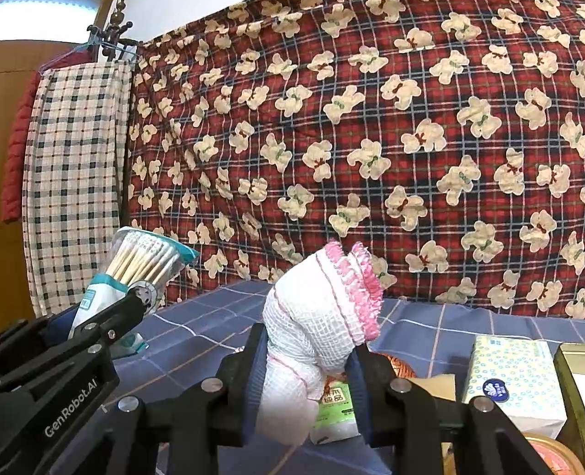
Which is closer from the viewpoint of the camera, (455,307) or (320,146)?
(455,307)

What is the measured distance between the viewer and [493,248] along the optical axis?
380 mm

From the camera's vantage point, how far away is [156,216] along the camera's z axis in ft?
2.626

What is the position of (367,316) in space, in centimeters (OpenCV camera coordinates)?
(2.5, 2.6, 9.0)

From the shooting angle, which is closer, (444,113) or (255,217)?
(444,113)

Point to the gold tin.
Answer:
[576,394]

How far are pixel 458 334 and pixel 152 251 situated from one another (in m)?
0.395

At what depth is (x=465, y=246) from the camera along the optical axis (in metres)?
0.404

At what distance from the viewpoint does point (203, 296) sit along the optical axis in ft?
1.791

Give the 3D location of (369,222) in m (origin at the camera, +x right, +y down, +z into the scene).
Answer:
(0.134, -0.028, 0.481)

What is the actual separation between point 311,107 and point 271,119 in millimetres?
90

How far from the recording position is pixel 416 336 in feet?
1.139

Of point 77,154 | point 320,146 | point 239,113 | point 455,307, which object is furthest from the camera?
point 77,154

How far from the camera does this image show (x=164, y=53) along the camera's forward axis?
0.716 m

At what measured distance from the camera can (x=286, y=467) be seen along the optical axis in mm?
158

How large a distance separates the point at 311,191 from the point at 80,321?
0.447 meters

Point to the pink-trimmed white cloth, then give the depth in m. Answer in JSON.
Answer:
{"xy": [323, 314], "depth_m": 0.090}

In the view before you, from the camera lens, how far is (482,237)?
0.386 meters

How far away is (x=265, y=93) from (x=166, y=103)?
0.360 m
